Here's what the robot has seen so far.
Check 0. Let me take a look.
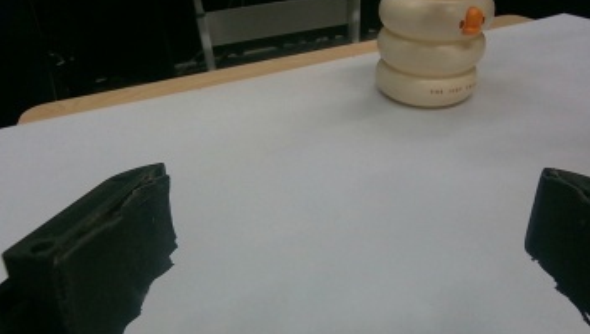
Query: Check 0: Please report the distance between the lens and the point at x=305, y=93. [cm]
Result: 38.8cm
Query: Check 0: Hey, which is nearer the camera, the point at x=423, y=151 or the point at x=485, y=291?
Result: the point at x=485, y=291
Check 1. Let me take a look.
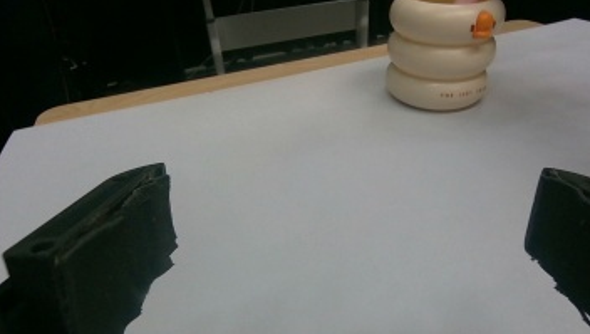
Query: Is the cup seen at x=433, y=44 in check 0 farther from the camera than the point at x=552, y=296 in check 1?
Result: yes
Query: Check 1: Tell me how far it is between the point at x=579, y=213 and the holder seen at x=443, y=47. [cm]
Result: 27.1cm
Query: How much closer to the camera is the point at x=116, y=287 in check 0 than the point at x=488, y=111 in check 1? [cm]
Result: 26.8cm
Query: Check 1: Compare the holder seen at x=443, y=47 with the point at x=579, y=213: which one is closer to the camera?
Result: the point at x=579, y=213
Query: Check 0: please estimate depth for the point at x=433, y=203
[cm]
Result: 24.2cm
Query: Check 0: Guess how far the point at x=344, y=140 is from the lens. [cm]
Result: 31.1cm
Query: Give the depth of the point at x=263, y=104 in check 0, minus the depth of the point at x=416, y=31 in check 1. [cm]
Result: 6.0cm
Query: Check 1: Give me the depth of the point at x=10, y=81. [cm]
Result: 106.2cm
